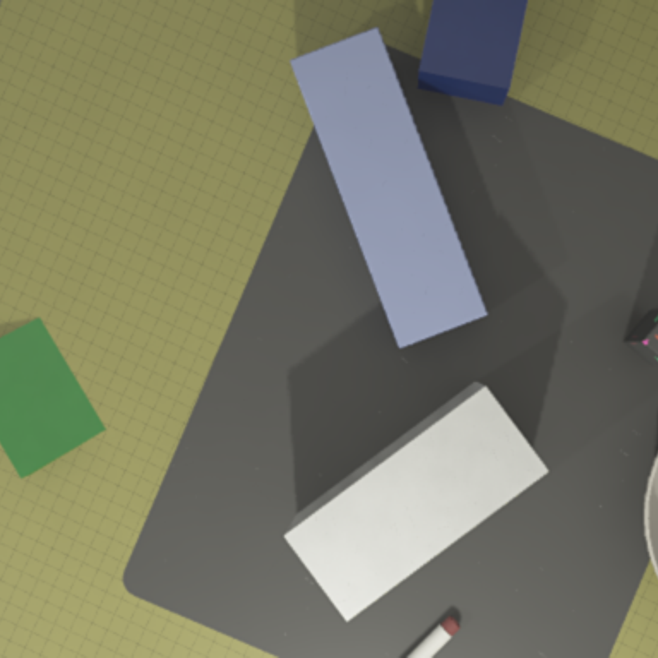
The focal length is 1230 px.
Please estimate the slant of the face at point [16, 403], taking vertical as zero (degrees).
about 73 deg
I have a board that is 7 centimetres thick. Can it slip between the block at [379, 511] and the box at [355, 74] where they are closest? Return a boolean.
false
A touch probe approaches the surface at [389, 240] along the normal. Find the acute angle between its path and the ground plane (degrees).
about 90 deg
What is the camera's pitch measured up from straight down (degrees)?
about 3 deg
